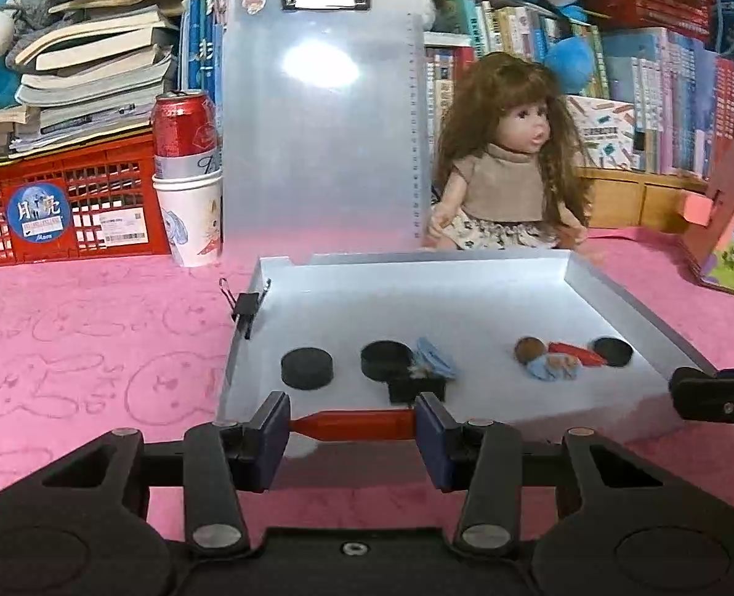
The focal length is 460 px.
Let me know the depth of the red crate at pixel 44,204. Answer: 464 millimeters.
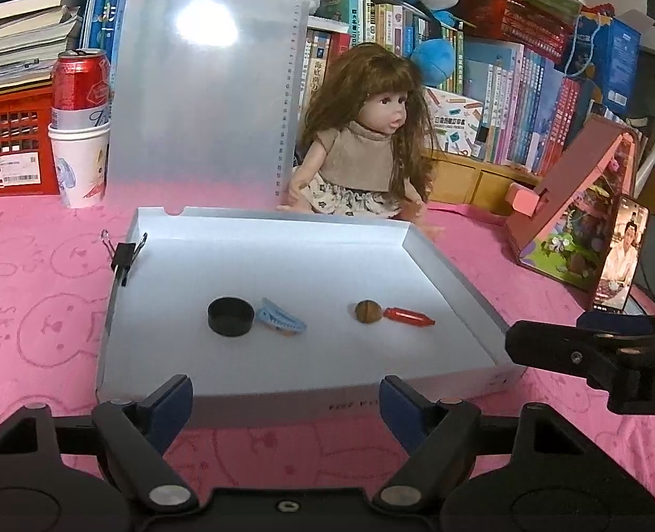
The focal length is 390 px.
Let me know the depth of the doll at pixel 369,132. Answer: 465 millimeters.
